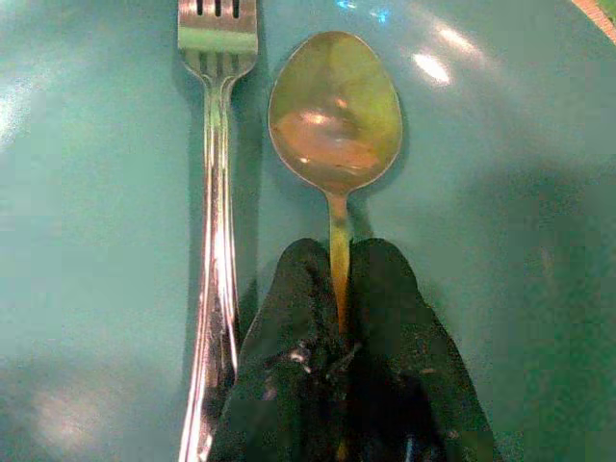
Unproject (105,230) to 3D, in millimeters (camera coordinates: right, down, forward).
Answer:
(-51, 1, 98)

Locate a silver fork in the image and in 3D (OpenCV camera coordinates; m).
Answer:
(219, 193), at (-0.022, -0.008, 0.097)

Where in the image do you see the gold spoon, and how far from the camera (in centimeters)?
(334, 115), 10.4 centimeters

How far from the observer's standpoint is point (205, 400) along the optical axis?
82mm

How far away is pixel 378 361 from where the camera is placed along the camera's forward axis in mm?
63

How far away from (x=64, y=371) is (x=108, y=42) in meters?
0.09

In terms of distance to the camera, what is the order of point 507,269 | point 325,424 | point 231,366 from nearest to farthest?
1. point 325,424
2. point 231,366
3. point 507,269

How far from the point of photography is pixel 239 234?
0.10 m

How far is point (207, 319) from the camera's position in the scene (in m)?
0.09

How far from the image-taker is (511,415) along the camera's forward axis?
0.307 feet

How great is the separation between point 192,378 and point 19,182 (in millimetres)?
65

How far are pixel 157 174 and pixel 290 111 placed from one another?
40 millimetres

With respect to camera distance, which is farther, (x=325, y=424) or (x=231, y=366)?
(x=231, y=366)

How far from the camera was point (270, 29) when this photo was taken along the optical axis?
11.1 centimetres

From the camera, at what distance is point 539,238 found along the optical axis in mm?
104

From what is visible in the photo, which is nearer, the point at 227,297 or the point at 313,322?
the point at 313,322

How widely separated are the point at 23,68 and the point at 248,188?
64 mm

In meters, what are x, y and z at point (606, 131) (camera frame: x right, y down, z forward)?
(0.077, -0.025, 0.100)

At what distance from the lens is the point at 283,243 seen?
0.10 meters
